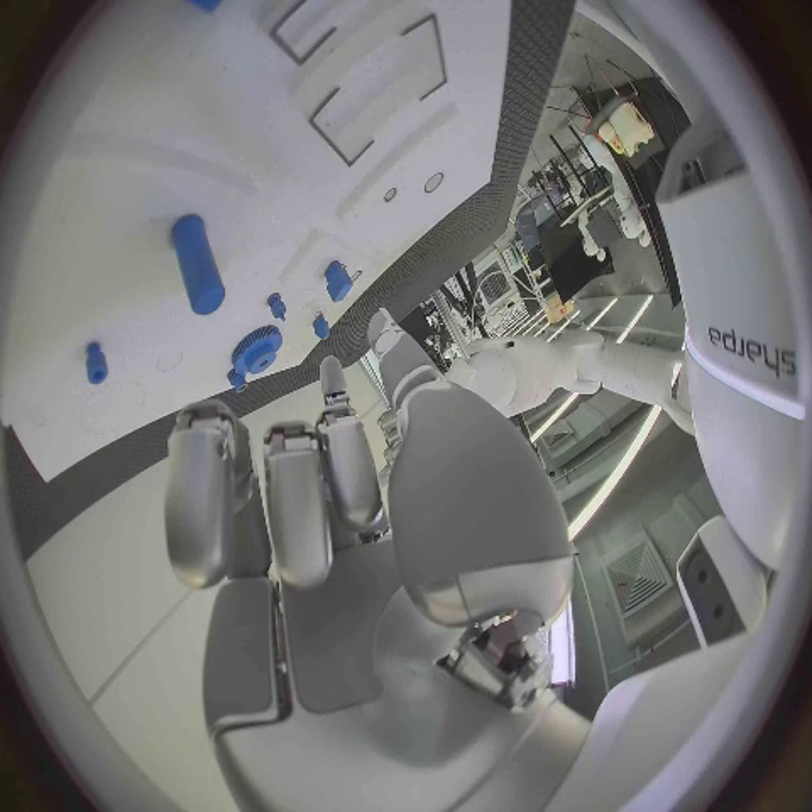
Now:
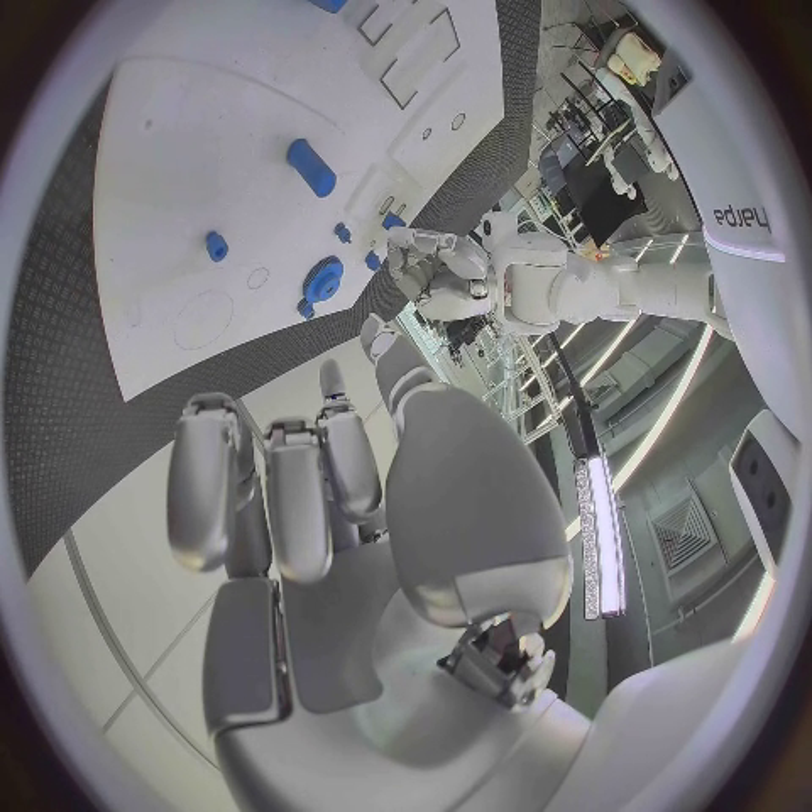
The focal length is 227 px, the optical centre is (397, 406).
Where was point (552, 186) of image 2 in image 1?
[525, 242]
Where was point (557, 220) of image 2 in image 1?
[526, 273]
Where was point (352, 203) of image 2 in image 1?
[289, 273]
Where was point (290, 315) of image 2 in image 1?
[219, 383]
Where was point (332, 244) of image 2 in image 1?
[265, 316]
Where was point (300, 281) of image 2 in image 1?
[228, 352]
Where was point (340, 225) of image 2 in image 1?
[275, 296]
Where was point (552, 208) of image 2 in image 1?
[523, 262]
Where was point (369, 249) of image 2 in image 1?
[315, 317]
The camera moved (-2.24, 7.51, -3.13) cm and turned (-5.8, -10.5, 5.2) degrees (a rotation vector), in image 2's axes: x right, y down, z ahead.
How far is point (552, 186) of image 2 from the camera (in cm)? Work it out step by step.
Same point in image 1: (525, 242)
Lens distortion: too large to triangulate
Depth: about 130.7 cm
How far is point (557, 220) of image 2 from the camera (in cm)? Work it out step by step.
Same point in image 1: (526, 273)
Lens distortion: too large to triangulate
Depth: about 289.4 cm
